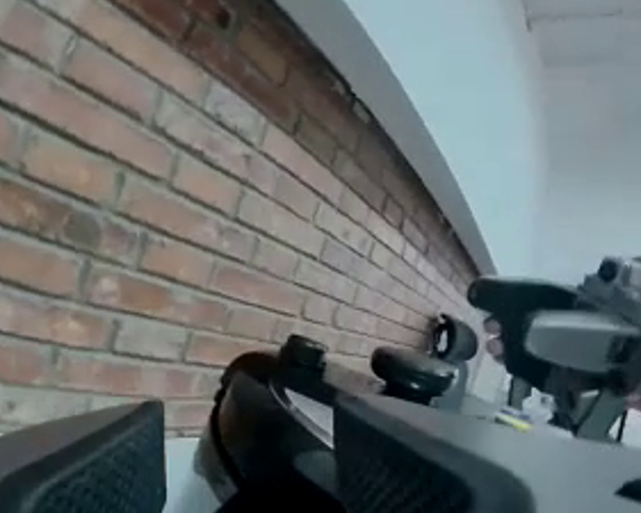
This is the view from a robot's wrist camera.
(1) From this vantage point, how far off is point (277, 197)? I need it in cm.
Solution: 54.2 cm
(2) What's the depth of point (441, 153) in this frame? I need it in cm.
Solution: 70.1 cm
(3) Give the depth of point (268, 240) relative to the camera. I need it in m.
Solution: 0.545 m
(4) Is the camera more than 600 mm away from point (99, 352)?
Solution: nope
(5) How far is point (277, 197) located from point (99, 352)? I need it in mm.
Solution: 345 mm
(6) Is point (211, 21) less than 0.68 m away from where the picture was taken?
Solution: yep
